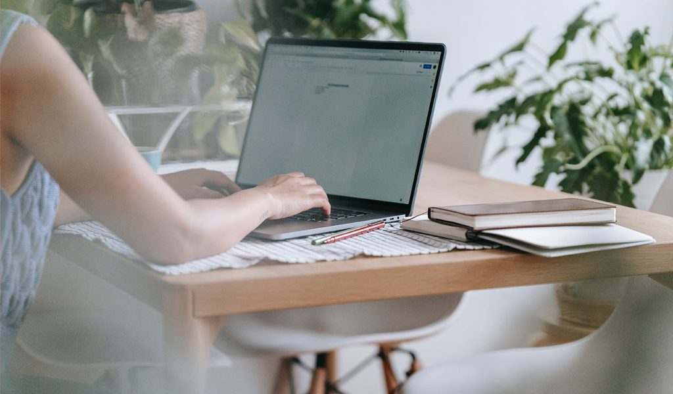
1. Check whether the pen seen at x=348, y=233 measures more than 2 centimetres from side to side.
no
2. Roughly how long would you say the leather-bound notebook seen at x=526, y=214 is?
19.5 centimetres
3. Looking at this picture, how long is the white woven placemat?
43.4 centimetres
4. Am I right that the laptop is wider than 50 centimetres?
no
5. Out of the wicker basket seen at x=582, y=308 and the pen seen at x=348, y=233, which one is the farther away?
the wicker basket
